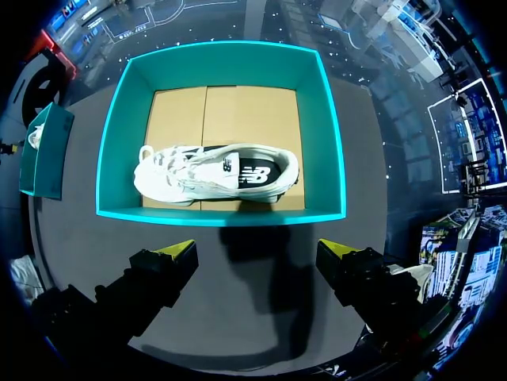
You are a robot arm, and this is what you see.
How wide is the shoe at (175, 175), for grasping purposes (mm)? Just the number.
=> 75
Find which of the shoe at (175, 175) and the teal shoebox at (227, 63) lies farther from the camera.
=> teal shoebox
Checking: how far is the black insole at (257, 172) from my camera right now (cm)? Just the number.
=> 28.8
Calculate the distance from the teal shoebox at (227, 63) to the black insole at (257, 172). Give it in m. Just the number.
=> 0.226
